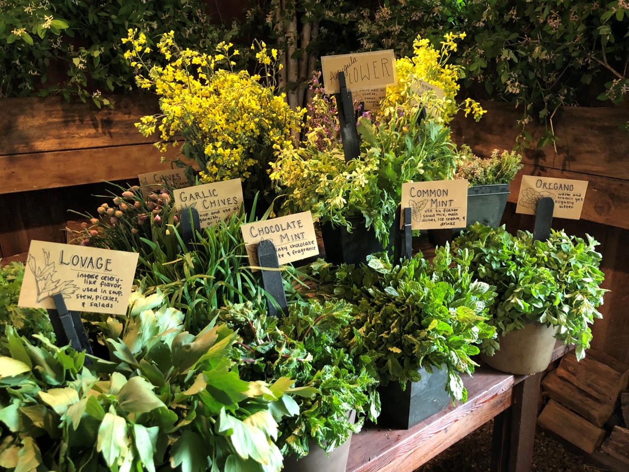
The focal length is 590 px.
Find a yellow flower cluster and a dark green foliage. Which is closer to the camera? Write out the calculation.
Yellow flower cluster: at (215, 109), depth ~ 126.3 cm
Dark green foliage: at (414, 314), depth ~ 94.8 cm
Depths: 94.8 < 126.3
Closer: dark green foliage
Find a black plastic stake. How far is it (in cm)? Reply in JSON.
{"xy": [347, 121], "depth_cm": 116.1}
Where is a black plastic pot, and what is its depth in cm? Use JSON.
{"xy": [414, 400], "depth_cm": 100.5}
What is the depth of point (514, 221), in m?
1.885
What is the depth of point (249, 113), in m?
1.293
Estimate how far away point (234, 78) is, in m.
1.333
